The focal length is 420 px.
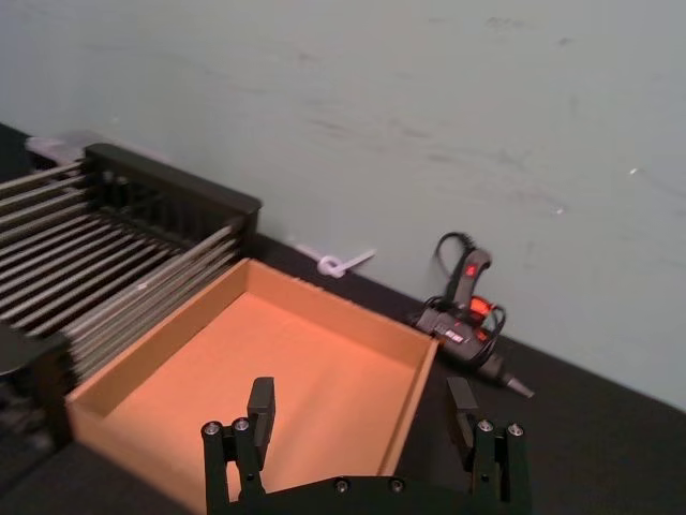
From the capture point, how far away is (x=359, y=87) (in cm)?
40.5

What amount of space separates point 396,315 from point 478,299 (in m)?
0.089

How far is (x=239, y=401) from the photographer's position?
1.066ft

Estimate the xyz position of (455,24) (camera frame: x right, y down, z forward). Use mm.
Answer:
(91, -200, 349)

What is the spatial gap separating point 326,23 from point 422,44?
0.096 metres

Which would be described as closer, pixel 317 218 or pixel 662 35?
pixel 662 35

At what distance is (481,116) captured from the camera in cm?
37.1

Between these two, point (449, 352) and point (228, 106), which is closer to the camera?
point (449, 352)

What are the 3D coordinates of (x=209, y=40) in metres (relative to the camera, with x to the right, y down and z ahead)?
(-0.147, -0.242, 0.453)

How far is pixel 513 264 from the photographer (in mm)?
418

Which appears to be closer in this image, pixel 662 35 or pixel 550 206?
pixel 662 35

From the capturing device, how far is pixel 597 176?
0.353 m

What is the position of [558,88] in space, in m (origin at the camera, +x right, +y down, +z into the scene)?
(0.172, -0.141, 0.338)

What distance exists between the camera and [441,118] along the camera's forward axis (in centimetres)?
38.6

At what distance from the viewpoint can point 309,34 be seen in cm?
40.4

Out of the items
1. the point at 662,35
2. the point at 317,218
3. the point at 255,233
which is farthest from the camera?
the point at 317,218

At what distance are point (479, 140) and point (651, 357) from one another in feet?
0.875

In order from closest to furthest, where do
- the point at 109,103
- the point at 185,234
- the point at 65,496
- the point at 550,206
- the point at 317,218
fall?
the point at 65,496 < the point at 550,206 < the point at 185,234 < the point at 317,218 < the point at 109,103

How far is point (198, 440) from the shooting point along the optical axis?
0.292 meters

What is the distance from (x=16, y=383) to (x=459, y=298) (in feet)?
1.124

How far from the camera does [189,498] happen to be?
249 mm

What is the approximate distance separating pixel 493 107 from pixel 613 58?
9.1 cm

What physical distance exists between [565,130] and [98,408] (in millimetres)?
413
